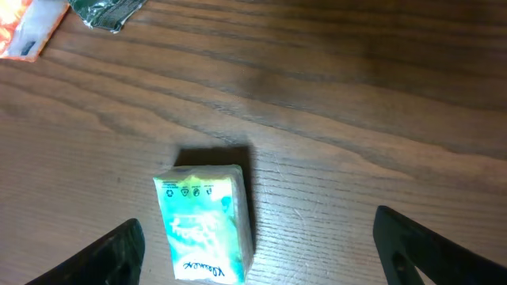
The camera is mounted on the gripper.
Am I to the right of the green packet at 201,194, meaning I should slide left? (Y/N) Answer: Y
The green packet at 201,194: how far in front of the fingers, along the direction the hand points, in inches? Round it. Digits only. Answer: 2
